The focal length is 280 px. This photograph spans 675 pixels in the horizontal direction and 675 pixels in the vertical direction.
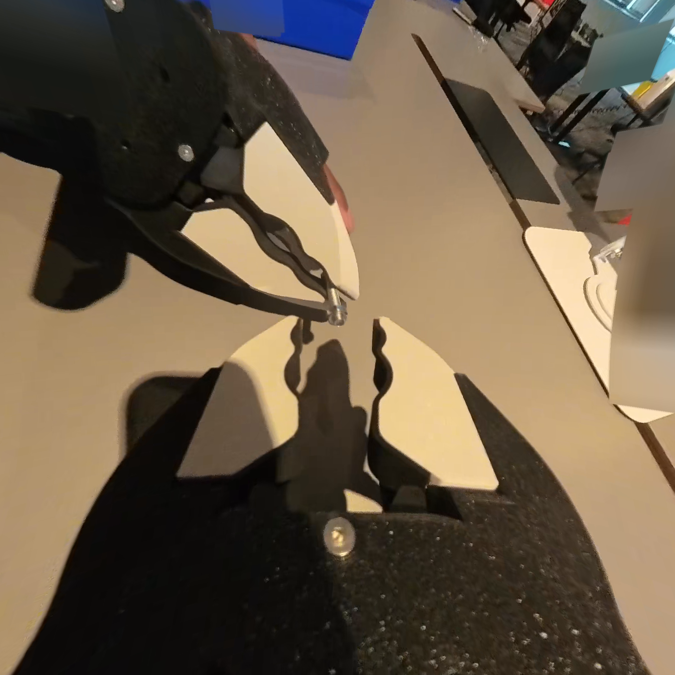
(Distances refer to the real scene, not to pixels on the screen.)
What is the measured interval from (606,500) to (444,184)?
0.325 meters

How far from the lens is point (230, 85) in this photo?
0.349 ft

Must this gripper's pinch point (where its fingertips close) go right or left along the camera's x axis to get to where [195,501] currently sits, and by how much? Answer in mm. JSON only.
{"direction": "left", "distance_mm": 28}

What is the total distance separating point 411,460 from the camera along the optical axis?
0.212 feet

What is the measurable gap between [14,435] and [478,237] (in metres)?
0.369

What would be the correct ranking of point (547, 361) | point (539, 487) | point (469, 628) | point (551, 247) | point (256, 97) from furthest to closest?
point (551, 247) > point (547, 361) > point (256, 97) > point (539, 487) > point (469, 628)

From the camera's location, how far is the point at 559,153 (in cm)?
373.1

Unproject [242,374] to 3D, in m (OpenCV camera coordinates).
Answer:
(-0.030, 0.011, 0.089)

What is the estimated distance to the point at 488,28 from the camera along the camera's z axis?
2371mm

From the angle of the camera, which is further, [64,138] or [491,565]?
[64,138]

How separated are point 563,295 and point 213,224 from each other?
338 mm

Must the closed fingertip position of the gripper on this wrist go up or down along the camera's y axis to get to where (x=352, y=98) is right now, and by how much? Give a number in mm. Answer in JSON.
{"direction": "up", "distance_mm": 271}

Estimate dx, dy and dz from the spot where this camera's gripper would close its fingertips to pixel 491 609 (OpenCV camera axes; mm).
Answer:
(23, 50, -102)

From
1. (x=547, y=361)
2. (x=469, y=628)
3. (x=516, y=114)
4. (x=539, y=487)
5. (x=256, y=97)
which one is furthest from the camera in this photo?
(x=516, y=114)

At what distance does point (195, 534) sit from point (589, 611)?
64 millimetres

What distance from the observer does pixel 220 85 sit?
0.104m

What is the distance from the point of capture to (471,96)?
1.477ft

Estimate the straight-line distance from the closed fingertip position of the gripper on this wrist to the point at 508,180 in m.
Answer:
0.376

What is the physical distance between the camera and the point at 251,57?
0.102 m

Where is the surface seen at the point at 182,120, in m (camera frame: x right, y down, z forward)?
(-0.060, -0.084, 0.109)

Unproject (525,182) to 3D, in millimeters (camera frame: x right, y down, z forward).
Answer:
(255, -211, 385)

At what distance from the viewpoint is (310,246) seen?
0.141 m

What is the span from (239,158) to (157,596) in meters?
0.150

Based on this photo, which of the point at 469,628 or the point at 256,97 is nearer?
the point at 469,628

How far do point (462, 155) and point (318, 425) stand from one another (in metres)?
0.382

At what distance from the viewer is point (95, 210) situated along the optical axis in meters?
0.178

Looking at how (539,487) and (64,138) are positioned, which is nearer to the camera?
(539,487)
